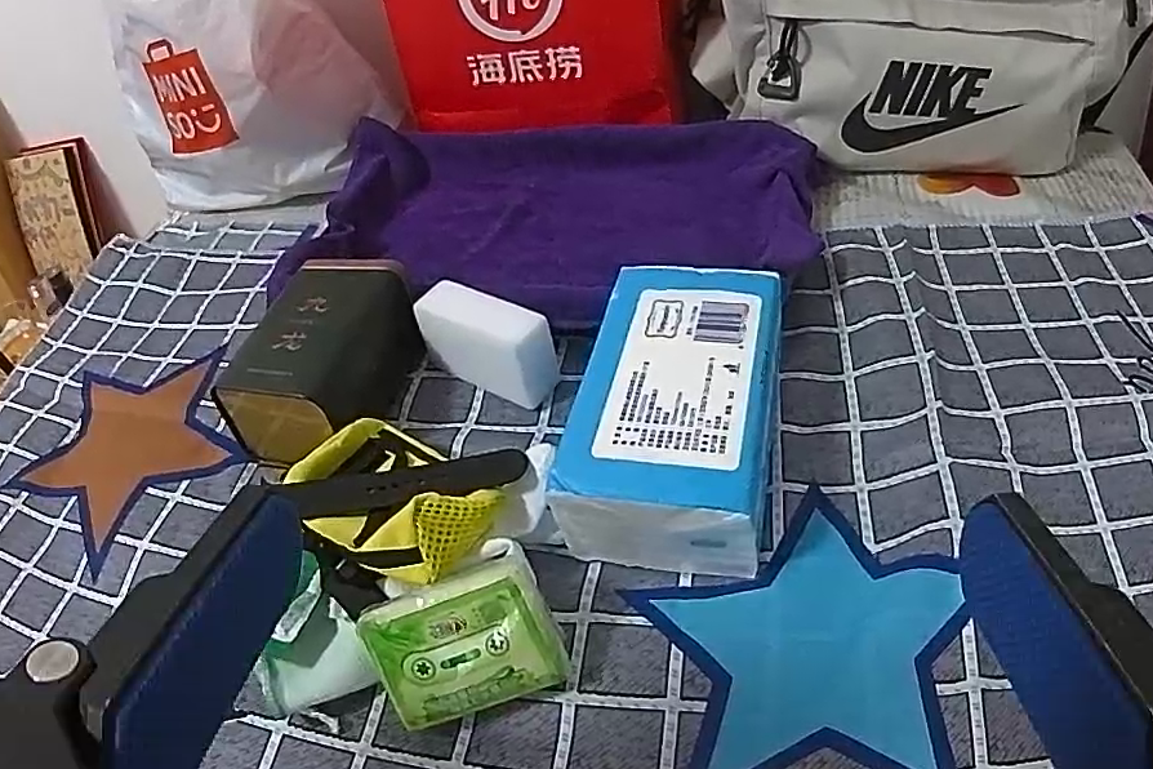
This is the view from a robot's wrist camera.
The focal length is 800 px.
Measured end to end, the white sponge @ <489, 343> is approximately 9.0 centimetres.
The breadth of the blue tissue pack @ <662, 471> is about 9.3 centimetres.
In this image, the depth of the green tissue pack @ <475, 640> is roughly 28.7 centimetres.
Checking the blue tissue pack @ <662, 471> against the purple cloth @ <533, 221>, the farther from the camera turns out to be the purple cloth.
